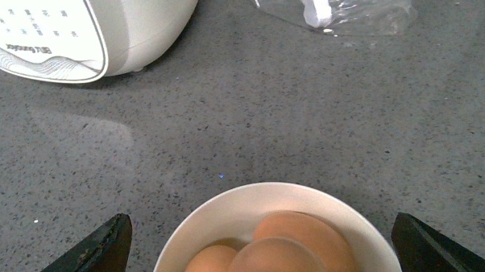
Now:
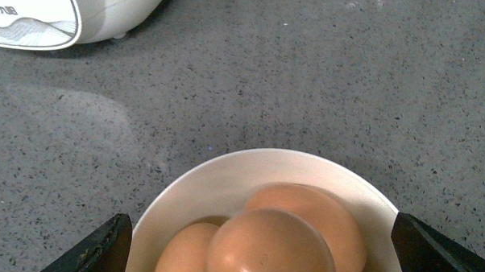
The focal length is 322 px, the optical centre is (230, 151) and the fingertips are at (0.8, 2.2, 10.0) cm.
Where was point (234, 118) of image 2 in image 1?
[242, 149]
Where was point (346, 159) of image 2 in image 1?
[342, 188]
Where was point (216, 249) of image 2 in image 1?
[235, 271]
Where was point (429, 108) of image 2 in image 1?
[415, 143]
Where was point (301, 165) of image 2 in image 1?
[303, 197]
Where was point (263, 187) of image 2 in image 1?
[269, 214]
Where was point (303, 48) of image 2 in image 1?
[304, 85]
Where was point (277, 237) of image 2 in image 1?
[285, 261]
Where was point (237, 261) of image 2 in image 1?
out of view
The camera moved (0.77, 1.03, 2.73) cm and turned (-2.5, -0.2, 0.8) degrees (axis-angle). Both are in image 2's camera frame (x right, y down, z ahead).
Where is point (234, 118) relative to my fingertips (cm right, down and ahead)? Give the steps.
Same point in image 1: (242, 149)
Lens distortion: small
Without the rotation = (242, 149) rotated by (2.5, 0.2, -0.8) degrees = (243, 135)
Parallax in y = 135 - 118 = 17 px
Pixels from centre = 135 - 151 = -16 px
Depth = (focal length × move down - pixels from centre × move ahead) / parallax = (322 × 1.03 - (-16) × 2.73) / 17 = (331.66 - (-43.68)) / 17 = 375.34 / 17 = 22.1 cm
Right of the camera = (x - centre x) × depth / focal length = (234 - 230) × 22.1 / 322 = 0.3 cm
Down from the camera = (y - centre y) × depth / focal length = (118 - 151) × 22.1 / 322 = -2.3 cm
From the fingertips = (right, down, depth) - fingertips = (0.3, -2.3, 22.1) - (0.8, 2.2, 10.0) = (-0.5, -4.5, 12.1) cm
If I closed now, would that point be between the fingertips? no
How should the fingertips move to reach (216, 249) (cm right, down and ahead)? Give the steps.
Same point in image 1: (235, 271)
Lens distortion: small
Without the rotation = (235, 271) rotated by (2.5, 0.2, -0.8) degrees = (238, 255)
Parallax in x = 238 - 216 = 22 px
Pixels from centre = 238 - 230 = 8 px
Depth = (focal length × move right - pixels from centre × move ahead) / parallax = (322 × 0.77 - 8 × 2.73) / 22 = (247.94 - 21.84) / 22 = 226.1 / 22 = 10.3 cm
Right of the camera = (x - centre x) × depth / focal length = (216 - 230) × 10.3 / 322 = -0.4 cm
Down from the camera = (y - centre y) × depth / focal length = (249 - 151) × 10.3 / 322 = 3.1 cm
From the fingertips = (right, down, depth) - fingertips = (-0.4, 3.1, 10.3) - (0.8, 2.2, 10.0) = (-1.2, 0.9, 0.3) cm
If I closed now, would that point be between the fingertips? yes
